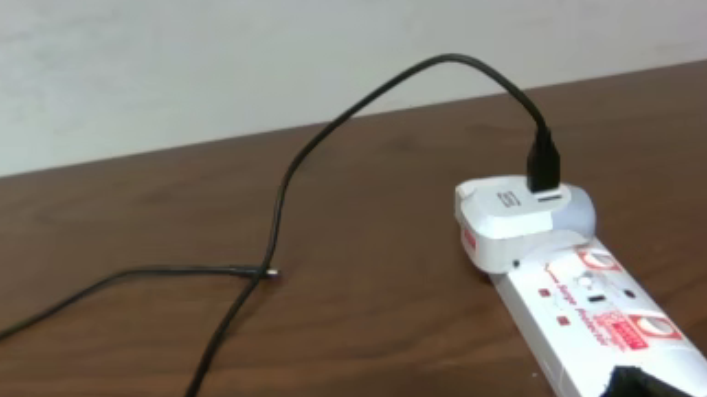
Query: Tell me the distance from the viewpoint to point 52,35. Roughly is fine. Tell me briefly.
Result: I'd say 21 inches.
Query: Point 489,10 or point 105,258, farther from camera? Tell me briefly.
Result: Point 489,10 is the more distant one.
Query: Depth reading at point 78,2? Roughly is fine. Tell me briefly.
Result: Roughly 20 inches.
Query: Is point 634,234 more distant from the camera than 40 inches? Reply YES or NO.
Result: NO
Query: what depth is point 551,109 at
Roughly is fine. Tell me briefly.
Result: The camera is 23 inches from point 551,109.
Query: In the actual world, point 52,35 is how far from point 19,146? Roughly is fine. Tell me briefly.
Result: 5 inches or so.
